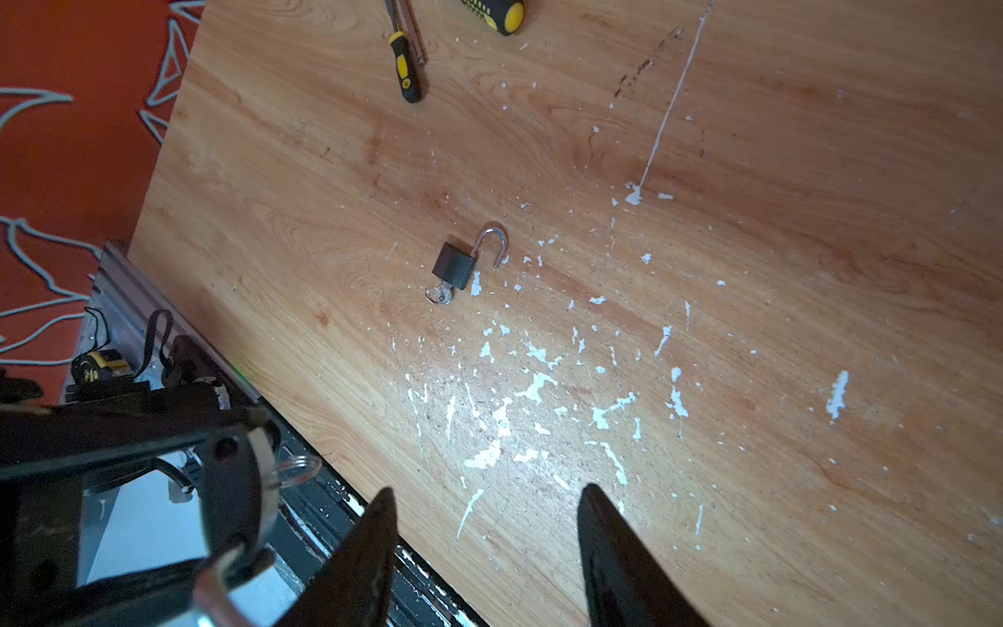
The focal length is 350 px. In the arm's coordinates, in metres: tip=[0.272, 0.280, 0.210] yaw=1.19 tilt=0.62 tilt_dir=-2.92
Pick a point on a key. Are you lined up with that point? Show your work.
Key: pixel (440, 293)
Spot straight below the gripper: (579, 379)
Offset right in the picture ≈ -0.120 m
Offset up in the picture ≈ 0.065 m
Picture right, in the arm's axes = (cos(yaw), sin(yaw)) = (cos(1.19), sin(1.19)) = (0.372, 0.928)
Picture up, in the arm's axes = (-sin(yaw), cos(yaw)) = (-0.928, 0.372)
Move = offset right × picture right + offset up × picture up = -0.120 × (0.372, 0.928) + 0.065 × (-0.928, 0.372) = (-0.105, -0.087) m
New position = tip + move = (0.272, 0.280) + (-0.105, -0.087) = (0.167, 0.193) m
Length of the move = √((-0.105)² + (-0.087)²) = 0.136 m
Lined up (within 0.02 m)? 0.136 ≥ 0.02, so no
